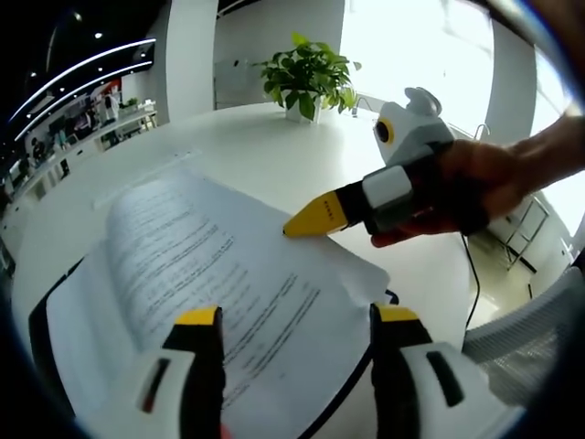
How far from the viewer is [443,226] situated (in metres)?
0.134

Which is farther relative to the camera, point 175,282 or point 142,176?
point 142,176

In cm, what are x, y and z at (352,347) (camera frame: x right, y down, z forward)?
(4.2, 9.5, 11.5)

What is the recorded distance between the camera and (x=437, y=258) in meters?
0.199

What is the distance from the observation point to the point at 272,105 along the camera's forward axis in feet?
3.376

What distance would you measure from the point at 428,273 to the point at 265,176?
0.279 meters

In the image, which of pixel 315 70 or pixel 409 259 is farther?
pixel 315 70

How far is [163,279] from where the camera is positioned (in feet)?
0.461

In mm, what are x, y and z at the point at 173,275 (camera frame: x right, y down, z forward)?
(-112, 52, 146)

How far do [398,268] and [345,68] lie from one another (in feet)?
2.343

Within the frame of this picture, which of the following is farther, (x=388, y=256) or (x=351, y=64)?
(x=351, y=64)

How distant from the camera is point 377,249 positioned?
0.208 meters

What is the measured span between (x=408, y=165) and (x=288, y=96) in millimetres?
596

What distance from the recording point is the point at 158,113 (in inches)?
77.49

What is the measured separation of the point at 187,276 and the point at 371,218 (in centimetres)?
16.0

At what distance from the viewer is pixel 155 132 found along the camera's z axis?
0.607 m

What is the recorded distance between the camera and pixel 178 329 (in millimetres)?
70

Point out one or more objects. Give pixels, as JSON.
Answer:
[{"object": "potted plant", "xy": [305, 78]}, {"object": "printed page", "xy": [211, 256]}]
